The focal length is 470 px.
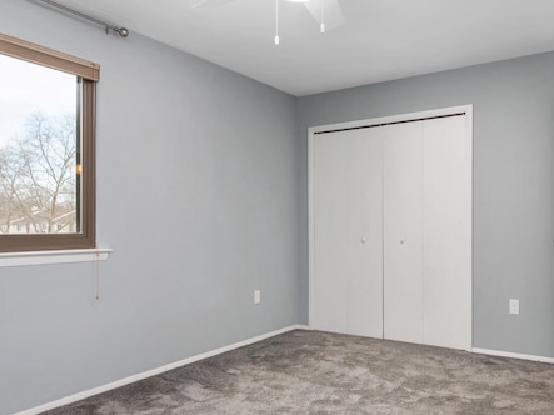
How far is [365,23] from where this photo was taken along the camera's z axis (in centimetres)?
320

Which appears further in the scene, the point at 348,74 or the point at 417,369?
the point at 348,74

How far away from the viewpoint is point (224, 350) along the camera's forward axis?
3929 millimetres

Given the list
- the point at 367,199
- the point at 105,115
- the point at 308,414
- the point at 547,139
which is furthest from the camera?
the point at 367,199

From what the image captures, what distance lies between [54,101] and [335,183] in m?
2.70

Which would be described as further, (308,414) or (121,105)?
(121,105)

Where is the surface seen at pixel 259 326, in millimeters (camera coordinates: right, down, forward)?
(-167, 1141, 4380)

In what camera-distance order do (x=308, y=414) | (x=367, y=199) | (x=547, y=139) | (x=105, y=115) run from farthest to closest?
(x=367, y=199)
(x=547, y=139)
(x=105, y=115)
(x=308, y=414)

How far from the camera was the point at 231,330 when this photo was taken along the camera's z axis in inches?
159

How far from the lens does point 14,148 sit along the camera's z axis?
2.73 meters

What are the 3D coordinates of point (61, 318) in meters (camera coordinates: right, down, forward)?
(-1.30, 0.67, 2.79)

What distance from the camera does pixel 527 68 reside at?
3810mm

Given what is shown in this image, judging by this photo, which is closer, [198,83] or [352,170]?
[198,83]

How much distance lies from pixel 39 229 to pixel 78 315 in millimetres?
577

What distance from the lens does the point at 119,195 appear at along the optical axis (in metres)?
3.18

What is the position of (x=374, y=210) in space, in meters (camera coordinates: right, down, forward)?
(0.93, 0.04, 4.48)

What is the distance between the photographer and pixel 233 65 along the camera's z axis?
13.3 feet

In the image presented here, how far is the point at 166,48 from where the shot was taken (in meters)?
3.56

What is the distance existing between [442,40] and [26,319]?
333cm

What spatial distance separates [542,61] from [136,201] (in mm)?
3290

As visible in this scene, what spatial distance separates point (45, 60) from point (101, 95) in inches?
15.1

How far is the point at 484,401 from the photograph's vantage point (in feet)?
9.12

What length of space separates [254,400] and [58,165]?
1908mm
